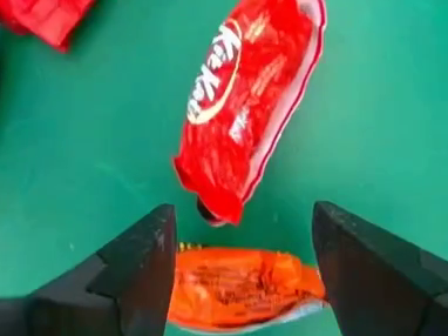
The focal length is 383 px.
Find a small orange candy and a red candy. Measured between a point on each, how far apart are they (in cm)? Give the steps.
Small orange candy: pixel (242, 292), depth: about 11.6 cm
Red candy: pixel (247, 80), depth: about 12.2 cm
Gap in the image plane: about 6.5 cm
Depth gap = 12.2 - 11.6 = 0.6 cm
Total distance = sqrt(gap in the image plane^2 + depth gap^2) = sqrt(6.5^2 + 0.6^2) = 6.5 cm
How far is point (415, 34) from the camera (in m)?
0.13
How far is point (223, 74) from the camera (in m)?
0.12
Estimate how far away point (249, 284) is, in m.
0.12
